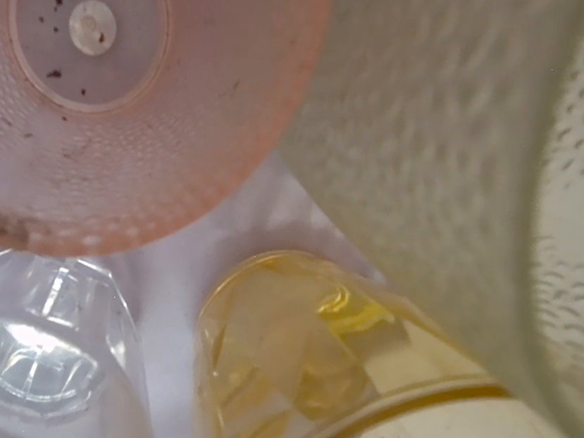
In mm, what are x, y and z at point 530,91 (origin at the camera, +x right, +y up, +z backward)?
(18, 9, -47)

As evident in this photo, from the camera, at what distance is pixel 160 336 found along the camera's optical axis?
16.2 centimetres

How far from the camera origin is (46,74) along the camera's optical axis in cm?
12.7

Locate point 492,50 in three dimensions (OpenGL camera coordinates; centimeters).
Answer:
(1.7, 1.4, -5.1)

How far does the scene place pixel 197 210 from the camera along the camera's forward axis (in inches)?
3.01

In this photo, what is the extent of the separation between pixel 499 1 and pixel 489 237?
20mm

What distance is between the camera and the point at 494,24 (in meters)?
0.05

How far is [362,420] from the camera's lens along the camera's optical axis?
0.267ft

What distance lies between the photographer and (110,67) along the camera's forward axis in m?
0.13

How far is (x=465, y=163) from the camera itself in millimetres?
53

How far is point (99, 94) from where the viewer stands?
134mm

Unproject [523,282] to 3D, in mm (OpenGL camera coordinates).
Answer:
(20, -6, -51)

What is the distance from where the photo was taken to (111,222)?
7.3 centimetres
